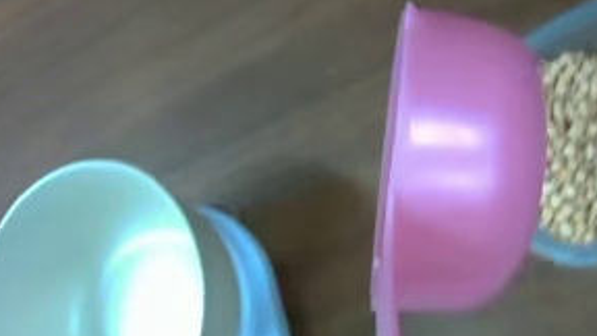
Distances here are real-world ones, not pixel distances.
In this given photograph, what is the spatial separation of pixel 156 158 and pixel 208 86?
66mm

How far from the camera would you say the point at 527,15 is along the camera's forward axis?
1.307ft

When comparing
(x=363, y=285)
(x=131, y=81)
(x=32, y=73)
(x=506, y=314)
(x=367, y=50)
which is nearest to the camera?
(x=506, y=314)

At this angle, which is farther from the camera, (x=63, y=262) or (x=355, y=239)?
(x=63, y=262)

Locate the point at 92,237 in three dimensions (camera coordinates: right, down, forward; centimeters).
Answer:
(-12.8, 4.5, 45.1)

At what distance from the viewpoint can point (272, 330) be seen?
1.353 ft

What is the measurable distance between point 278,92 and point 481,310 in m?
0.207

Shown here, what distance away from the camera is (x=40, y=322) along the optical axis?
0.443 metres

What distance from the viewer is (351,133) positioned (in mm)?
441

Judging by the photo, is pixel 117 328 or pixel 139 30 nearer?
pixel 117 328

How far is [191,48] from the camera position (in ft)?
1.733

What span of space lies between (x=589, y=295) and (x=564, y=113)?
0.106 m

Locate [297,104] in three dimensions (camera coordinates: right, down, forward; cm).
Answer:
(0.1, -4.2, 46.9)

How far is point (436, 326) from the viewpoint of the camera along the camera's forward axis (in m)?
0.382

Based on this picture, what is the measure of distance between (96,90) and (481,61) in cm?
47.8

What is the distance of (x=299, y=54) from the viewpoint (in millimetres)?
477

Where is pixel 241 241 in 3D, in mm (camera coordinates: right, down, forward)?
(-34, 47, 435)

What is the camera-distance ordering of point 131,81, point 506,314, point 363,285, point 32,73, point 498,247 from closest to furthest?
point 498,247 < point 506,314 < point 363,285 < point 131,81 < point 32,73

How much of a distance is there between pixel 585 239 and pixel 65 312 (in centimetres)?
33.0

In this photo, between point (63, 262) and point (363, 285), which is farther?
point (63, 262)

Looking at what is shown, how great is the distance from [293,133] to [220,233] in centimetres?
8.9

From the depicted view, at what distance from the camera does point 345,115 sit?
0.447m

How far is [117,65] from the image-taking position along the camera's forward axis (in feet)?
1.848
